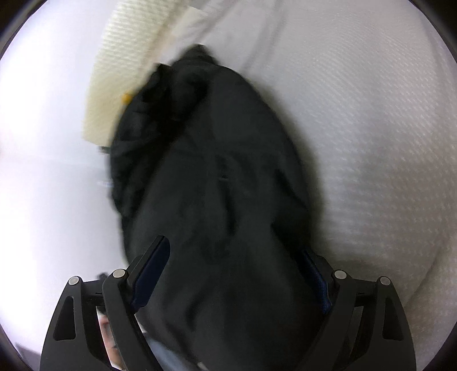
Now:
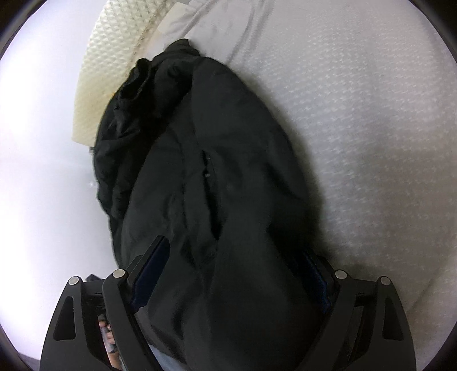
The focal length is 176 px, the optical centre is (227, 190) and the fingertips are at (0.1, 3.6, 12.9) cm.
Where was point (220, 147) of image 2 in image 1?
[236, 153]
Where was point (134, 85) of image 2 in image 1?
[154, 90]
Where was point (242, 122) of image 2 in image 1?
[259, 132]
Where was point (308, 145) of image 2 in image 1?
[317, 154]
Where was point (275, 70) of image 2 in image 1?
[289, 82]
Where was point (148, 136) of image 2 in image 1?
[165, 139]
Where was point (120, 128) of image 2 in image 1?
[138, 130]
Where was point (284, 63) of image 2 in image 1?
[297, 76]
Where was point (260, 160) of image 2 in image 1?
[272, 166]
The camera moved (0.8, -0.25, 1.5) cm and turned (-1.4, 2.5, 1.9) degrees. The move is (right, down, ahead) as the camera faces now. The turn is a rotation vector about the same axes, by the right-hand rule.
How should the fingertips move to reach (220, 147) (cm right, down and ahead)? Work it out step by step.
Same point in image 1: (236, 153)
Lens distortion: small
Without the rotation = (236, 153) rotated by (1.4, -2.5, -1.9) degrees = (227, 148)
Disparity in x = 227 - 220 = 7 px, too small to triangulate
Depth by eye ≈ 13.5 cm
Right of the camera = (x - centre x) * depth / focal length = (220 - 227) * 13.5 / 176 = -0.5 cm
Down from the camera = (y - centre y) * depth / focal length = (147 - 190) * 13.5 / 176 = -3.3 cm
From the fingertips = (right, down, depth) - fingertips = (-0.5, -3.3, 13.5) - (0.1, 3.6, 12.9) = (-0.6, -6.9, 0.6) cm
Between the fingers? no
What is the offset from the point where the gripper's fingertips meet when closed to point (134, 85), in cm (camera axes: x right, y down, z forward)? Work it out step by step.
Same point in image 1: (154, 90)
Lens distortion: too large to triangulate
Depth by eye ≈ 20.0 cm
Right of the camera ≈ -13.8 cm
Down from the camera ≈ -15.7 cm
From the fingertips = (right, down, depth) - fingertips = (-13.8, -15.7, 20.0) - (0.1, 3.6, 12.9) = (-13.9, -19.3, 7.1) cm
Between the fingers? no
